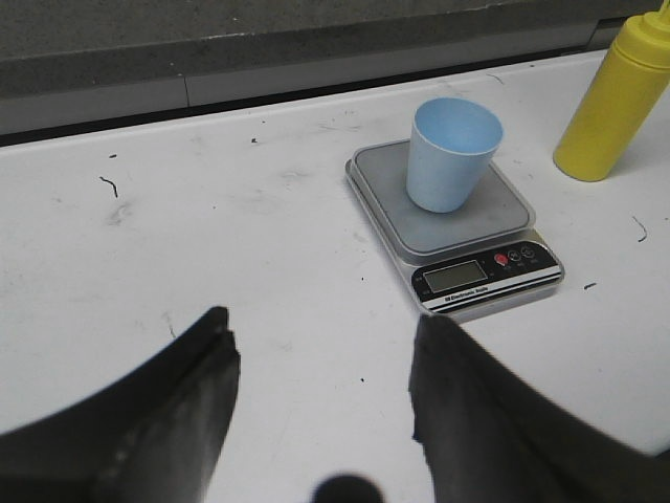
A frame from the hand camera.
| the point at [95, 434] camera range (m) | 0.068 |
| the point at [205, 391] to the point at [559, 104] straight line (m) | 0.693 |
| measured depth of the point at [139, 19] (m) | 0.539 |
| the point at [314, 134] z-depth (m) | 0.593 |
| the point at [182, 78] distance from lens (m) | 0.559 |
